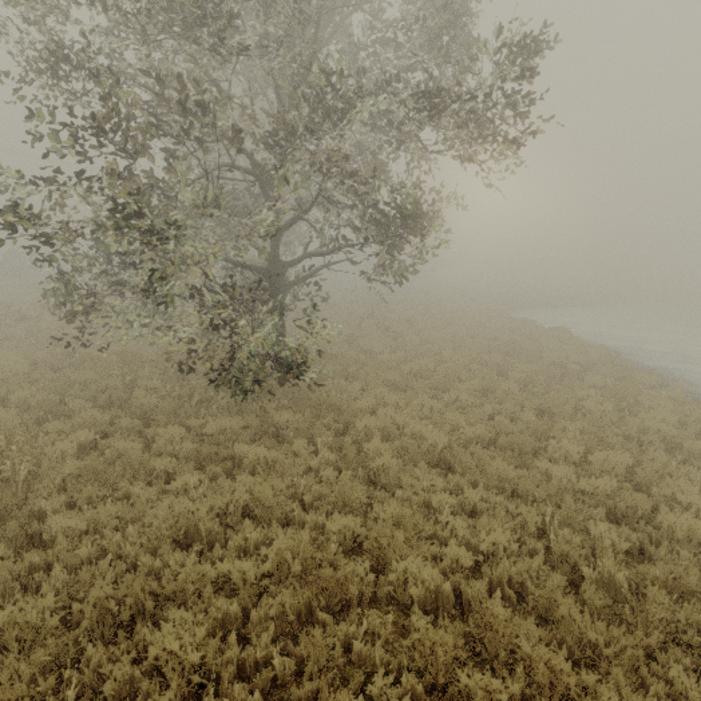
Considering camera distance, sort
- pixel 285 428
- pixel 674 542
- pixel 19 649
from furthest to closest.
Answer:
pixel 285 428 > pixel 674 542 > pixel 19 649

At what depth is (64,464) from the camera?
7.66 meters

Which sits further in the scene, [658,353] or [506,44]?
[658,353]

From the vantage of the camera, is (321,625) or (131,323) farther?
(131,323)

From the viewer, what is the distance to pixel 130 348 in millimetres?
15105

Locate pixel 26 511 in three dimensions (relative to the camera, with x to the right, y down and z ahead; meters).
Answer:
(-4.32, 2.14, 6.01)

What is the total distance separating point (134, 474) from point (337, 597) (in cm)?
436

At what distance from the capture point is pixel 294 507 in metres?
6.41

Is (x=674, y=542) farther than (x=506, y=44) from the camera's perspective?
No

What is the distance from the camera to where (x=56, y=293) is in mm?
10122

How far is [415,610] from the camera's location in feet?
16.5

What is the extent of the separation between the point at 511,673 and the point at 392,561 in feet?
5.27

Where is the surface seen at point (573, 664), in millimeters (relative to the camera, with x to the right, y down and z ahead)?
(2363, 3303, 4595)

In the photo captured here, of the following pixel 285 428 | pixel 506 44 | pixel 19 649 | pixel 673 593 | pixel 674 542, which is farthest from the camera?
pixel 285 428

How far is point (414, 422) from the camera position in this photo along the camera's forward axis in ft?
33.0

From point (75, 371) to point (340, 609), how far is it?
11034mm

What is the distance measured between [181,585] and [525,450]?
255 inches

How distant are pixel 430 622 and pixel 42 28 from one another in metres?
11.3

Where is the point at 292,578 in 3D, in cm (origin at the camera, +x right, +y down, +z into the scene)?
(-67, 268, 521)

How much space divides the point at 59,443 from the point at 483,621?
7435mm

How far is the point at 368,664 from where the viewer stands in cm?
448

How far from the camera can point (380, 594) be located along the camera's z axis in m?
5.22

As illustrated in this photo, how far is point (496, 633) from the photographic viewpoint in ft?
15.8
